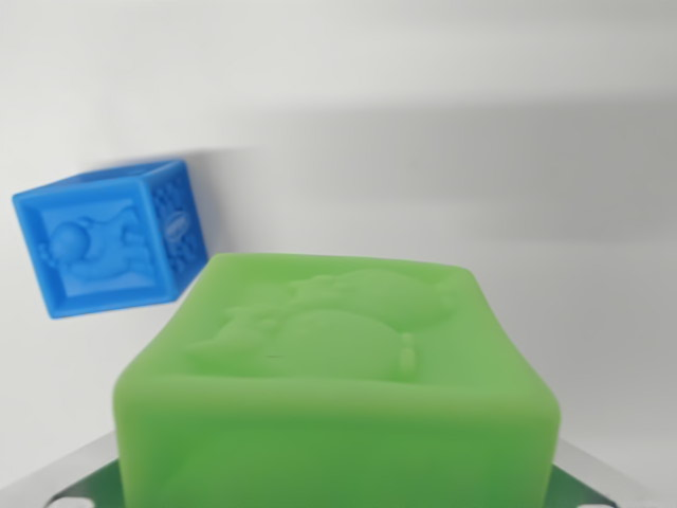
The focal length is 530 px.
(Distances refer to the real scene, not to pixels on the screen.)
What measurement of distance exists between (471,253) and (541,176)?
0.161 ft

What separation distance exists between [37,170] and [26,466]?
169mm

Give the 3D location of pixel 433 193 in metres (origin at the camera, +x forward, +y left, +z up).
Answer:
(0.260, -0.042, 0.030)

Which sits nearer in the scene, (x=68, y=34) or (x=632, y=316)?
(x=68, y=34)

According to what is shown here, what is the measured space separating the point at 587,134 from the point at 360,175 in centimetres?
10.8

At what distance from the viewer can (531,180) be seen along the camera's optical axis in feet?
0.845

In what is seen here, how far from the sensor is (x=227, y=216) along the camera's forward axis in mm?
264

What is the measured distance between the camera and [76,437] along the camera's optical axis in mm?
299

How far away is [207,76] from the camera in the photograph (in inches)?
9.72

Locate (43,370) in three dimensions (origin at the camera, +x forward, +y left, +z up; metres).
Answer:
(0.289, 0.162, -0.062)

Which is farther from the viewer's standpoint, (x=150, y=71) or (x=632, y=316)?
(x=632, y=316)

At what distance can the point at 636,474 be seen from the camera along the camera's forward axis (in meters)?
0.303

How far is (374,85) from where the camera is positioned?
0.247 meters

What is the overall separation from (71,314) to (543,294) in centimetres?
22.1

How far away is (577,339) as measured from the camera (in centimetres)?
28.0

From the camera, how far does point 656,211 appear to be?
0.261 meters

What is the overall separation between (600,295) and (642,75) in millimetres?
106

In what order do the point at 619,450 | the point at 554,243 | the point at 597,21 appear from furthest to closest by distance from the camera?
1. the point at 619,450
2. the point at 554,243
3. the point at 597,21

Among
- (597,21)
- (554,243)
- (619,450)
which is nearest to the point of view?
(597,21)

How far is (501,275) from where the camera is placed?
272 millimetres

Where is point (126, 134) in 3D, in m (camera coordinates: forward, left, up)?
(0.255, 0.104, 0.057)

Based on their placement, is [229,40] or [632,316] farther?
[632,316]
